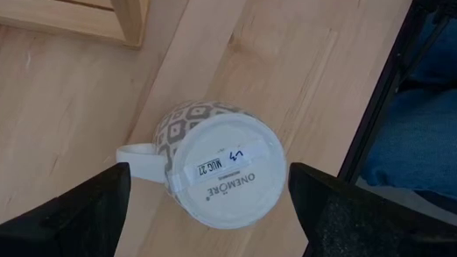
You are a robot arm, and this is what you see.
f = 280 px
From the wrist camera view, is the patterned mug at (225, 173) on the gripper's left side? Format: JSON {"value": false}
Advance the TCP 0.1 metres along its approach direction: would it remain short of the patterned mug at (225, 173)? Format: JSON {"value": false}
